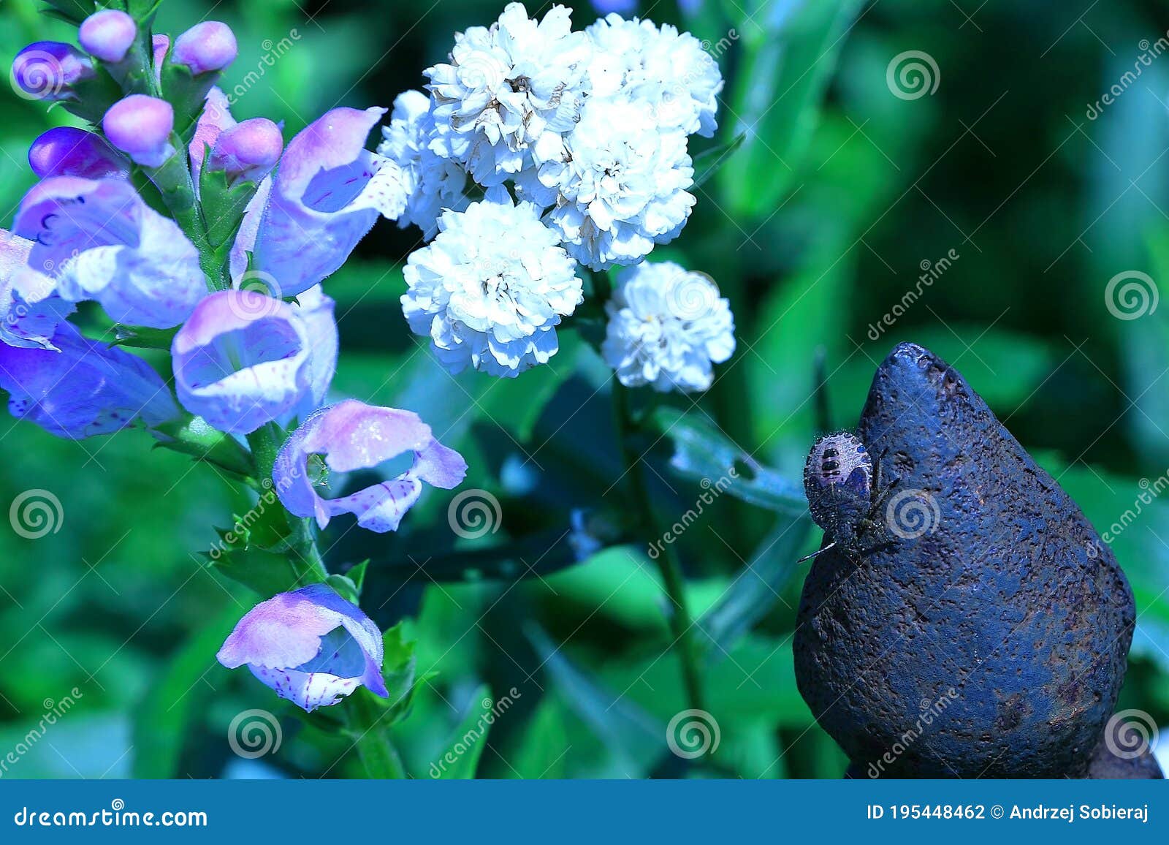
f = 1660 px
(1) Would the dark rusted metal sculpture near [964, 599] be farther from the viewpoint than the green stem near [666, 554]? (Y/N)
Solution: N.
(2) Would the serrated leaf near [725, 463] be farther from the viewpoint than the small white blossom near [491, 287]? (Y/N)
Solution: Y.
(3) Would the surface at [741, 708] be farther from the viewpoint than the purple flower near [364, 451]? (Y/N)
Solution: Y.
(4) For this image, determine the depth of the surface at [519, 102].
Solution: About 14.9 centimetres.
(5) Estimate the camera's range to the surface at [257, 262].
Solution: Roughly 14.8 centimetres.
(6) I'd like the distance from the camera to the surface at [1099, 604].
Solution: It's roughly 14.2 centimetres from the lens.
